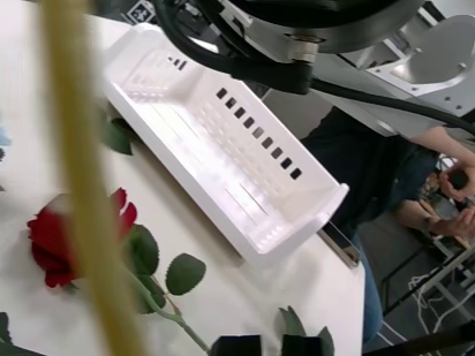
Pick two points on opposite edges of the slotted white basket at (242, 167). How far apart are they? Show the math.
Real span ≈ 35.8 cm
Edge pixels: (116, 43), (309, 235)
Apparent span = sqrt((309 - 116)^2 + (235 - 43)^2) = 272 px
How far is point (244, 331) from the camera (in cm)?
48.6
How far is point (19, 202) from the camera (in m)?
0.39
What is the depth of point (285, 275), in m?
0.65
